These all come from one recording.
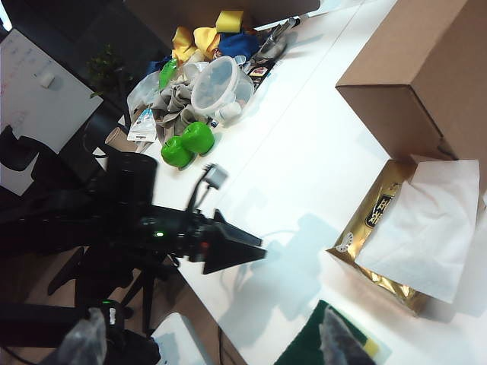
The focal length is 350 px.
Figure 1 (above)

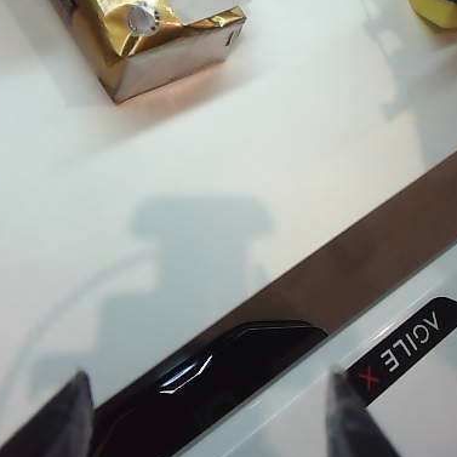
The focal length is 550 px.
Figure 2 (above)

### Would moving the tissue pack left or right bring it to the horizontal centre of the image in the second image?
Right

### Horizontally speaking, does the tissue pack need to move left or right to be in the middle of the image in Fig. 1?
Left

